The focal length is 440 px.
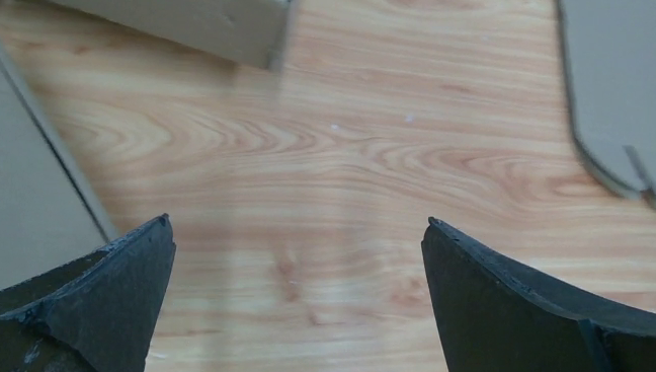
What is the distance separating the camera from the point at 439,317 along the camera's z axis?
5.29 inches

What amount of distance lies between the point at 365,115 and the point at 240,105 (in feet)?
0.320

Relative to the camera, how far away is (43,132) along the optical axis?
0.696 ft

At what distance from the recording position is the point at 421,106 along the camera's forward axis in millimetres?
361

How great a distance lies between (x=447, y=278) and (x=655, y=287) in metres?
0.344

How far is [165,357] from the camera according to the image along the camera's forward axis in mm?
250

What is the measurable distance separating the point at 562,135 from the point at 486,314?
34.9cm

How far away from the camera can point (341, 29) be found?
1.186 feet

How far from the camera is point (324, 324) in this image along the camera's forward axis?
0.929 ft

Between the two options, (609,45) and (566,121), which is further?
(609,45)

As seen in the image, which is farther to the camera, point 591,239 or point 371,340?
point 591,239

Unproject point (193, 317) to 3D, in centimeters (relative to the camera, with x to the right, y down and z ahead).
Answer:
(-8.1, 8.0, 26.1)

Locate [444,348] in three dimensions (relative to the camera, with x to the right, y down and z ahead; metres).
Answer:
(0.034, 0.047, 0.131)

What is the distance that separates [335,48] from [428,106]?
0.296 feet

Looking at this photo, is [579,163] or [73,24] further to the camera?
[579,163]

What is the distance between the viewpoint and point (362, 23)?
0.370 metres

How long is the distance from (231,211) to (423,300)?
146 millimetres

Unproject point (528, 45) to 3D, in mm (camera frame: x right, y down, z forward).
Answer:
(190, -134, 421)

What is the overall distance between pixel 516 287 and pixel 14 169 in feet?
0.721

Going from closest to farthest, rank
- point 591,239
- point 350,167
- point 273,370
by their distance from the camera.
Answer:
point 273,370, point 350,167, point 591,239

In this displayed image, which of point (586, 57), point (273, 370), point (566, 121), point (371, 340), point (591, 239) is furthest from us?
point (586, 57)

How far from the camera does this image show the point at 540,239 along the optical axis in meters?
0.354

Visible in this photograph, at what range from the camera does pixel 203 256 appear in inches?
10.77
